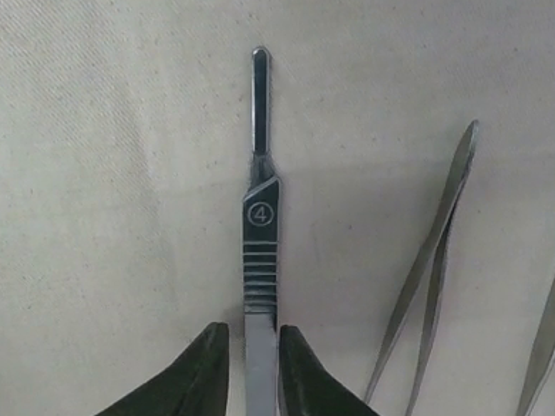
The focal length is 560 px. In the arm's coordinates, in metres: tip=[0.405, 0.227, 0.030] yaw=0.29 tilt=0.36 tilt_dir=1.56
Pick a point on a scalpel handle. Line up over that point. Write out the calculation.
Scalpel handle: pixel (258, 255)
Spot straight below the gripper: (251, 332)
Offset right in the picture ≈ 0.002 m
Offset up in the picture ≈ 0.024 m
Picture right, in the arm's axes = (cos(yaw), sin(yaw)) = (cos(0.29), sin(0.29)) = (0.958, 0.286)
Picture up, in the arm's axes = (-sin(yaw), cos(yaw)) = (-0.286, 0.958)
Move = offset right × picture right + offset up × picture up = 0.002 × (0.958, 0.286) + 0.024 × (-0.286, 0.958) = (-0.005, 0.024) m
Target = tip + move = (0.405, 0.227) + (-0.005, 0.024) = (0.400, 0.251) m
Length of the move = √((-0.005)² + 0.024²) = 0.025 m
Lined up already (within 0.02 m)? 0.025 ≥ 0.02, so no
